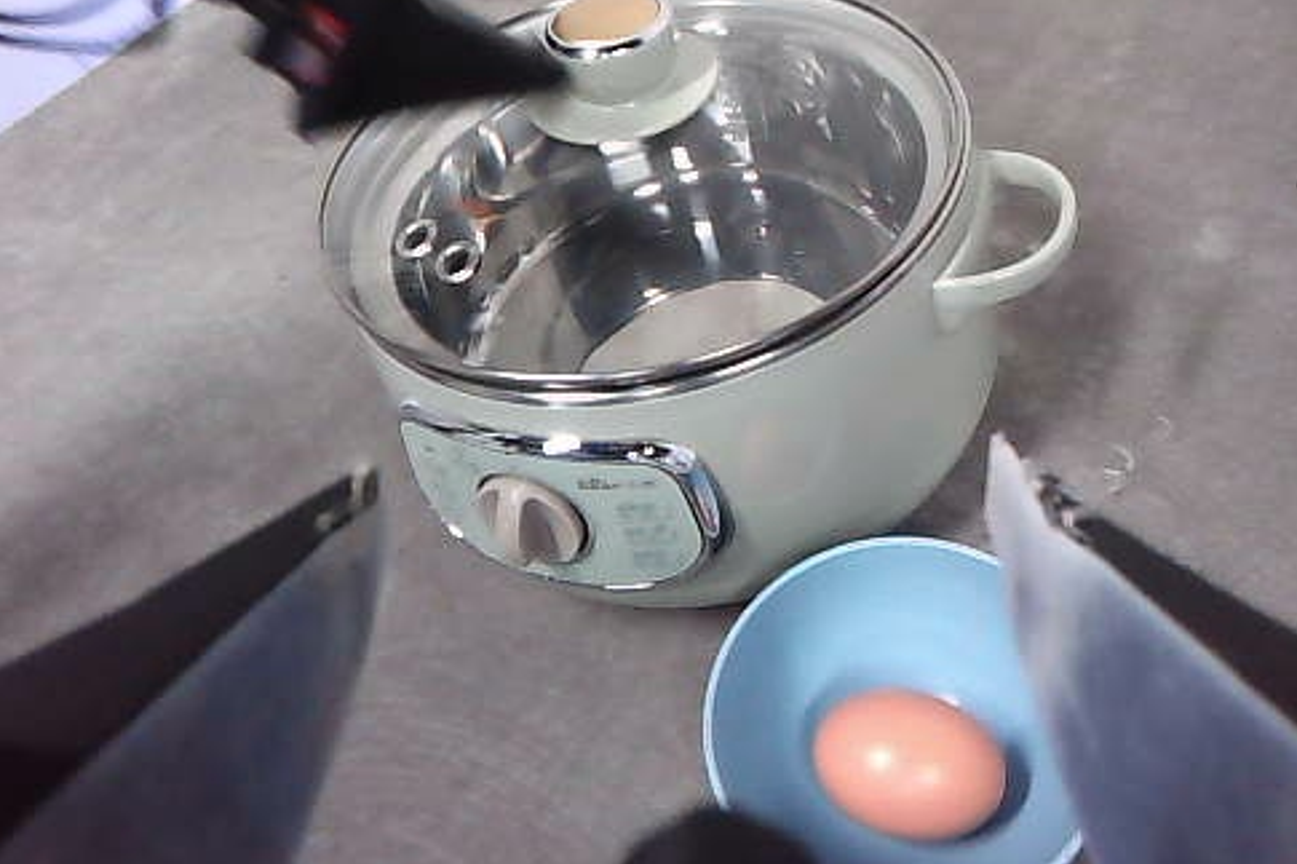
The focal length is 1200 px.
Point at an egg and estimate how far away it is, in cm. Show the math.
Pixel: (905, 763)
Edges: (820, 728), (1001, 801)
Apparent size = sqrt((1001 - 820)^2 + (801 - 728)^2) = 195 px
True size ≈ 5.6 cm
Distance from the camera = focal length * true size / apparent size = 1200 * 5.6 / 195 = 34.5 cm
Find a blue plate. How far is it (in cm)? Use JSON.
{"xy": [881, 611], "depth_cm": 40.2}
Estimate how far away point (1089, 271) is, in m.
0.536
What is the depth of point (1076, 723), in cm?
11.1
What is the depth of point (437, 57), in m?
0.380
